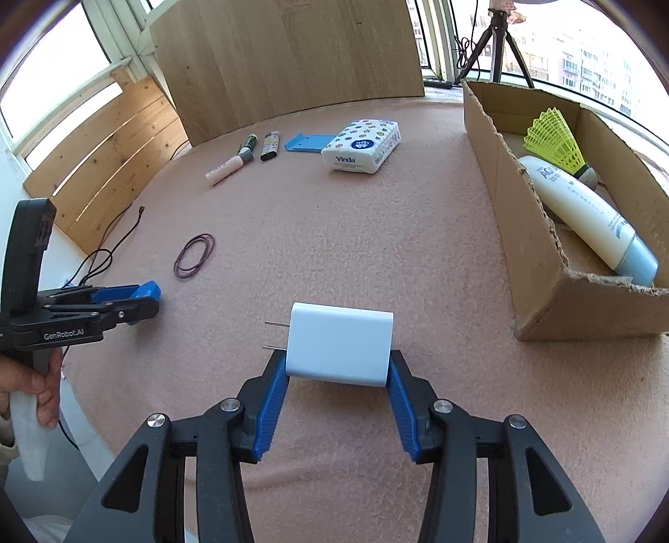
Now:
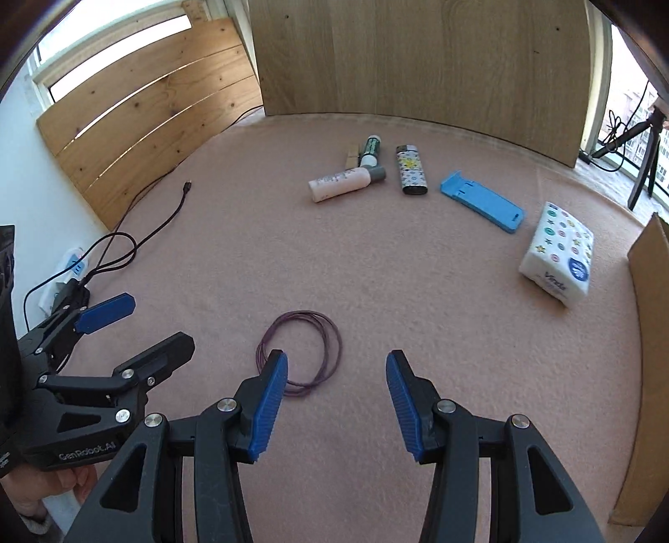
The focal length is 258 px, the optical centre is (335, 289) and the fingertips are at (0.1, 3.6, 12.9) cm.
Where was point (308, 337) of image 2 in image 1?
[199, 247]
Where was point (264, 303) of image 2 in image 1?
[180, 243]
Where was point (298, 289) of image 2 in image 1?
[197, 228]
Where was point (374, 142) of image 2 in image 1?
[250, 138]
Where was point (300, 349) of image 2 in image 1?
[194, 254]
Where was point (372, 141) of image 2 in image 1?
[249, 138]
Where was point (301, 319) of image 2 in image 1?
[197, 240]
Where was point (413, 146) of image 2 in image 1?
[276, 131]
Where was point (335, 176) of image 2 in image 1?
[219, 166]
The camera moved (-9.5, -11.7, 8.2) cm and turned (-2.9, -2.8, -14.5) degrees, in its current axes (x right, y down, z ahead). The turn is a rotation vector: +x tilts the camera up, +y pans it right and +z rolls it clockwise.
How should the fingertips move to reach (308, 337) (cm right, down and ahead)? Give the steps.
Match in image 1: (199, 247)
Lens distortion: too large to triangulate
Depth by eye ≈ 15.7 cm
Right of the camera = (x − centre x) × depth ÷ focal length = (308 − 335) × 15.7 ÷ 258 = -1.6 cm
Down from the camera = (y − centre y) × depth ÷ focal length = (337 − 289) × 15.7 ÷ 258 = 2.9 cm
From the fingertips = (right, down, depth) − fingertips = (-1.6, 2.9, 15.7) − (0.1, 3.6, 12.9) = (-1.7, -0.7, 2.8) cm
Would closing now pinch that exact spot? no
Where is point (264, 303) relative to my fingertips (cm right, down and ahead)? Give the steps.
Match in image 1: (180, 243)
Lens distortion: too large to triangulate
Depth by eye ≈ 17.6 cm
Right of the camera ≈ -5.0 cm
Down from the camera ≈ 1.0 cm
From the fingertips = (right, down, depth) − fingertips = (-5.0, 1.0, 17.6) − (0.1, 3.6, 12.9) = (-5.1, -2.6, 4.7) cm
Would closing now pinch that exact spot? no
